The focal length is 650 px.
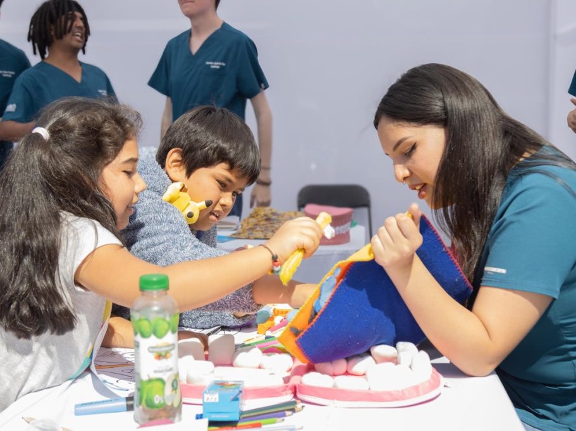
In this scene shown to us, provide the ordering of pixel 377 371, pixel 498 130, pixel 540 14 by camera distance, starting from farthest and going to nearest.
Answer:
pixel 540 14 > pixel 498 130 > pixel 377 371

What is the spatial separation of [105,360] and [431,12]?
3605 millimetres

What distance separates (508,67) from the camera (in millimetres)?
4187

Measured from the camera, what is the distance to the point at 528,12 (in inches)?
161

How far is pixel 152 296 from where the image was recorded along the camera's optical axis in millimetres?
854

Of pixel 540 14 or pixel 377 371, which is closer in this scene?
pixel 377 371

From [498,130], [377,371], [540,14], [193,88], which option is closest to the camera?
[377,371]

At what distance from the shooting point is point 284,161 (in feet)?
14.5

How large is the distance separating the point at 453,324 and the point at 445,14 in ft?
11.7

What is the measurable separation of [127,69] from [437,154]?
3.38 meters

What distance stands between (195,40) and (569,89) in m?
1.74

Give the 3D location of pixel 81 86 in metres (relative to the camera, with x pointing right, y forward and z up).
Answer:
(-1.06, 3.29, 0.66)

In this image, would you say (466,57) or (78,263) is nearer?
(78,263)

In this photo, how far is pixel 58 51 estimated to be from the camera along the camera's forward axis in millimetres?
3266

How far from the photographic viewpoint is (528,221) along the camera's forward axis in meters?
1.06

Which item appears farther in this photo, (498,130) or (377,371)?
(498,130)

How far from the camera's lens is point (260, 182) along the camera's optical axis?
323 centimetres

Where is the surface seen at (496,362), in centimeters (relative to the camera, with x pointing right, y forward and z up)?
(34, 106, -24)

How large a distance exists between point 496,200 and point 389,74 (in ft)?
10.8

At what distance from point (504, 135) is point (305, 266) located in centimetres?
147

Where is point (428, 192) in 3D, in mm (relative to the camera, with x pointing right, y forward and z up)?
(282, 1297, 45)

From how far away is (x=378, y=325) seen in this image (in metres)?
1.08

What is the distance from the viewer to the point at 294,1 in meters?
4.21
